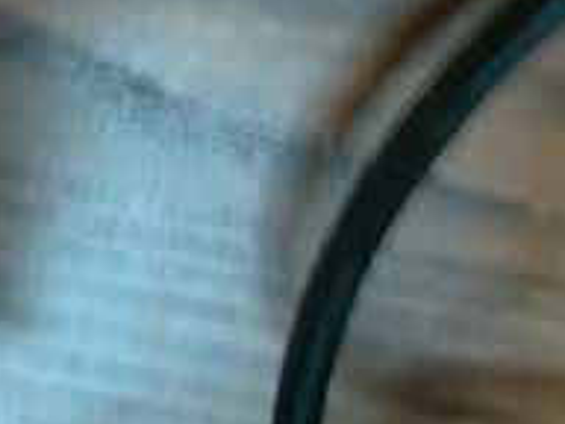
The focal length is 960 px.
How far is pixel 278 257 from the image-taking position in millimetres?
102

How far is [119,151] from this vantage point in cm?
9.3

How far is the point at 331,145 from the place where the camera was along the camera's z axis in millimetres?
93

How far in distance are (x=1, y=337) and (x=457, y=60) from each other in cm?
5.8

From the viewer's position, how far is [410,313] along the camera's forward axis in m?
0.108

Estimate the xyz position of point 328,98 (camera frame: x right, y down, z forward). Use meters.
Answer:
(0.004, -0.011, 0.090)

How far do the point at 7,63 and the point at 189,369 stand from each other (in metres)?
0.043

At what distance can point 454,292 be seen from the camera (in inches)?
4.18

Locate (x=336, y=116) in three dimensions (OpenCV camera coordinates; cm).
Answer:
(0.5, -0.9, 9.1)

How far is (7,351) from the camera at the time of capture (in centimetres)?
10.8

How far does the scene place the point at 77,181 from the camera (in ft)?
0.309

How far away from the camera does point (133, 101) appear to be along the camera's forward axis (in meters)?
0.089

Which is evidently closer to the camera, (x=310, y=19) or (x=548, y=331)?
(x=310, y=19)

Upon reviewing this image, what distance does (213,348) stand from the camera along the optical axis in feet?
0.359

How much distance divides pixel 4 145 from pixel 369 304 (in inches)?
1.68

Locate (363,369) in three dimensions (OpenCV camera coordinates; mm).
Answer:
(9, 19, 113)
